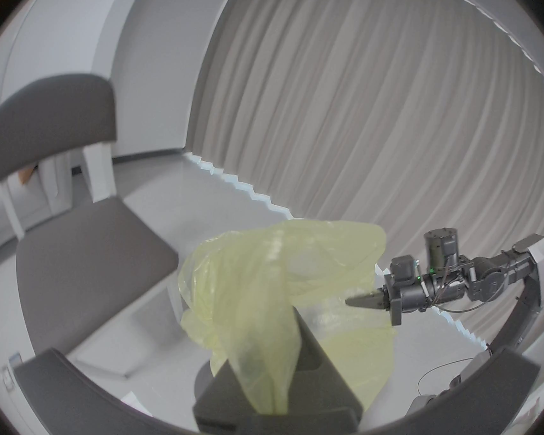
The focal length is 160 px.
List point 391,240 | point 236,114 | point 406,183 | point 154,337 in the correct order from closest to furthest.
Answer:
point 154,337 → point 406,183 → point 391,240 → point 236,114

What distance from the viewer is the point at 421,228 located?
39.38 inches

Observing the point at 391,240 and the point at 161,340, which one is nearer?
the point at 161,340

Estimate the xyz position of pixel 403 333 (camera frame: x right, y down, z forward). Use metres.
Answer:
(0.928, 0.816, 0.800)

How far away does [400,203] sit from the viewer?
1046mm

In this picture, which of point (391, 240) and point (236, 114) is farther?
point (236, 114)

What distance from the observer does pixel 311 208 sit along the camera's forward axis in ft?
4.773

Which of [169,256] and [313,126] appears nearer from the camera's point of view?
[169,256]

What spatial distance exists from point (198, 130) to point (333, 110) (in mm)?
1469

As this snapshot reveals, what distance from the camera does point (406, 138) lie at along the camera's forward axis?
0.877m

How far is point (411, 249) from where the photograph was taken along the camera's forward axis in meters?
1.078

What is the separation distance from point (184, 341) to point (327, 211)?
4.261 feet

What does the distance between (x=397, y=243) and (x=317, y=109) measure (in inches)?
49.11

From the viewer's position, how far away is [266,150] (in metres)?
1.435

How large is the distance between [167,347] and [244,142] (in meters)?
1.647

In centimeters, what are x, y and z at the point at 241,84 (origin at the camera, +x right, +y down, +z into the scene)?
(-28.9, -127.2, 130.0)

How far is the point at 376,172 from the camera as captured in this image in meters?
1.068

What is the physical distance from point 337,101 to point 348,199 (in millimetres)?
769

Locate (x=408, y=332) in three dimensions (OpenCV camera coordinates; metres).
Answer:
(0.992, 0.834, 0.807)

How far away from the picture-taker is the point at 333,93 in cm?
104.1

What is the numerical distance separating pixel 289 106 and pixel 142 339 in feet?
5.571

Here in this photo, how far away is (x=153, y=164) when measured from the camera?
150.7cm

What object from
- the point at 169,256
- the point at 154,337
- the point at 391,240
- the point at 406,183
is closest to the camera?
the point at 169,256
